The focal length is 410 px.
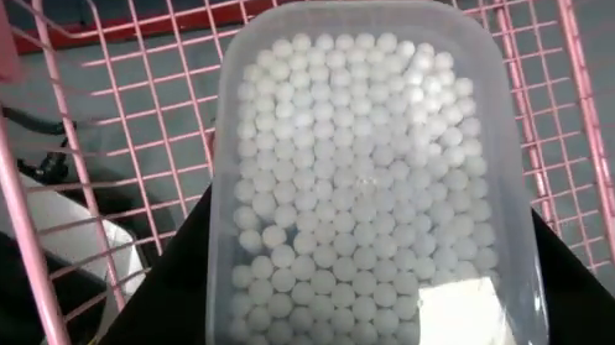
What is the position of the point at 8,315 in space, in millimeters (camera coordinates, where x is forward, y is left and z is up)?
(689, 502, -241)

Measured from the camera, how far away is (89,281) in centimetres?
68.8

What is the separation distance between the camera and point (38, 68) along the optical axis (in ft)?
3.066

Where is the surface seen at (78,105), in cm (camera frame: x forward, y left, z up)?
(95.2, 52.7, 15.3)

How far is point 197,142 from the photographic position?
958mm

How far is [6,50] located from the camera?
0.676 feet

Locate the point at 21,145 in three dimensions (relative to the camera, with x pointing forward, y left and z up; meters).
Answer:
(0.913, 0.630, 0.060)

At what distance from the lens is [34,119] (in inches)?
36.94

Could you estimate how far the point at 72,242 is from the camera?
68.4 centimetres

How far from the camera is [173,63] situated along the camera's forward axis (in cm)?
93.3

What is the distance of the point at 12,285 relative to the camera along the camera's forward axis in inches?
26.93

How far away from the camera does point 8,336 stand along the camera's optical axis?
27.22 inches
